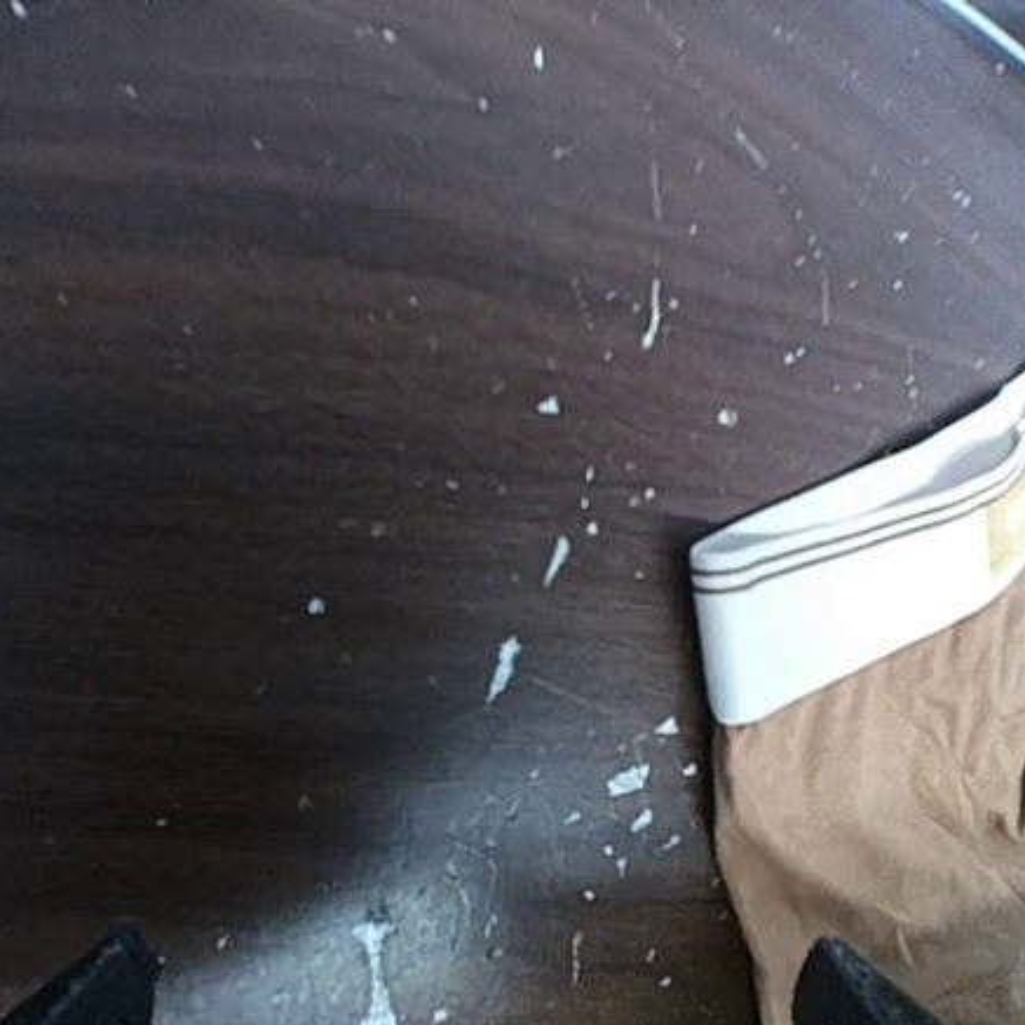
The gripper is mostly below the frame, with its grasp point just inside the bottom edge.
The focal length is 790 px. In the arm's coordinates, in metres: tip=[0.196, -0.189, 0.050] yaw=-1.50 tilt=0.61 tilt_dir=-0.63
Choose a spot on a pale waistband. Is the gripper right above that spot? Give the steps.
Pale waistband: pixel (854, 568)
Going straight down, the gripper lands at: (375, 880)
Error right in the picture ≈ 0.119 m
Error up in the picture ≈ 0.058 m
Picture right, in the arm's axes = (cos(yaw), sin(yaw)) = (cos(-1.50), sin(-1.50)) = (0.071, -0.997)
Picture up, in the arm's axes = (-sin(yaw), cos(yaw)) = (0.997, 0.071)
Move = error right × picture right + error up × picture up = 0.119 × (0.071, -0.997) + 0.058 × (0.997, 0.071) = (0.066, -0.115) m
Target = tip + move = (0.196, -0.189) + (0.066, -0.115) = (0.262, -0.304) m
Distance to move = √(0.066² + (-0.115)²) = 0.133 m
Lined up (within 0.02 m)? 0.133 ≥ 0.02, so no
